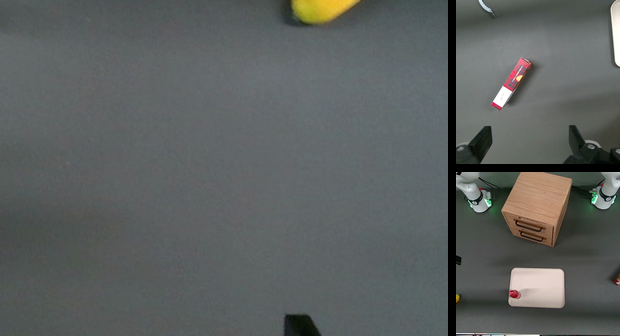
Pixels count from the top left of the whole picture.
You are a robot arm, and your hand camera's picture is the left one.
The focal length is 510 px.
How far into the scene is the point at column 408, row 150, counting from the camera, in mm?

approximately 557 millimeters

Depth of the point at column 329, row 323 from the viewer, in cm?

approximately 59.2 centimeters

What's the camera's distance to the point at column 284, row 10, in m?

approximately 0.499 meters

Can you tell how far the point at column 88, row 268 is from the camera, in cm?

approximately 52.9 centimeters

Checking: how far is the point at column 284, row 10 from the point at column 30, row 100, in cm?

approximately 26.4 centimeters

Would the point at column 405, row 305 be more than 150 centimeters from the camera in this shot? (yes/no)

no

